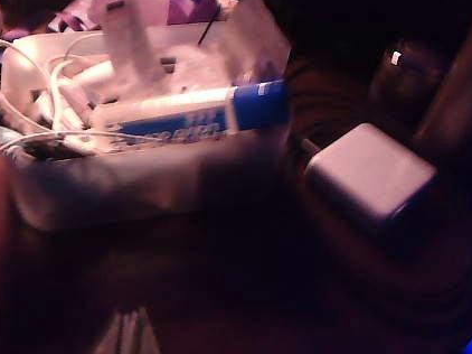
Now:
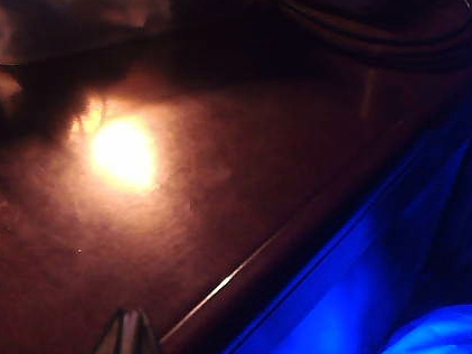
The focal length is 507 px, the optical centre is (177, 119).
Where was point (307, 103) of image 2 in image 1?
[302, 353]
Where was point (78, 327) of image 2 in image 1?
out of view
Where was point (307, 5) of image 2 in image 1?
[323, 201]
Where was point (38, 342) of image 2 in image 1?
out of view
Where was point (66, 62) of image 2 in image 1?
[94, 236]
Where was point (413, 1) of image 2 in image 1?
[421, 221]
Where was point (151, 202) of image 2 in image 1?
out of view
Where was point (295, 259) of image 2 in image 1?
out of view
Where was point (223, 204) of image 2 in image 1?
out of view
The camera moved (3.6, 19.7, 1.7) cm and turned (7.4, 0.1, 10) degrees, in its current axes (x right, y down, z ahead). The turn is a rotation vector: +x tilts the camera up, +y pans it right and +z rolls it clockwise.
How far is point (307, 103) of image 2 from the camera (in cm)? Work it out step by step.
Same point in image 1: (302, 353)
Lens distortion: small
Corrected for the turn = (302, 353) rotated by (-7.4, -0.1, -10) degrees = (357, 410)
Disparity in y = 410 - 103 = 307 px
Pixels from centre = 410 - 119 = 291 px
Depth = (focal length * move down - pixels from centre * move ahead) / disparity = (507 * 19.7 - 291 * 1.7) / 307 = (9987.9 - 494.7) / 307 = 9493.2 / 307 = 30.9 cm
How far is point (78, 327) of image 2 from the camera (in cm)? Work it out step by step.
Same point in image 1: out of view, so can't triangulate
Depth by eye ≈ 20.4 cm
